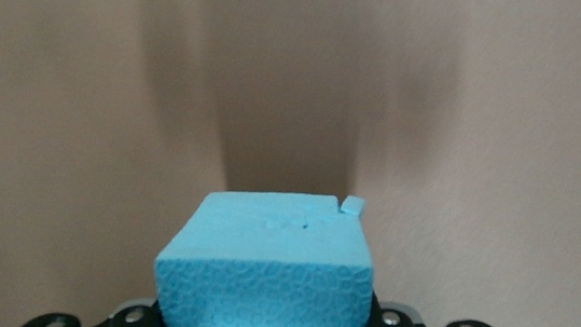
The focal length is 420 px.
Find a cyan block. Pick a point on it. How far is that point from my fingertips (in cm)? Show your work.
Where the fingertips would meet: at (275, 293), depth ≈ 16.4 cm
Cyan block: at (263, 276), depth ≈ 10.7 cm
Ahead = object depth − fingertip depth = 10.7 − 16.4 = -5.7 cm
Right of the fingertips ≈ 0.0 cm
Down from the fingertips ≈ -2.6 cm
Distance = √(ahead² + right² + down²) = √((-5.7)² + 0.0² + (-2.6)²) = 6.3 cm
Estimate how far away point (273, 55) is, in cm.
19.3
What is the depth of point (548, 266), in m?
0.186
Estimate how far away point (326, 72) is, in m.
0.190
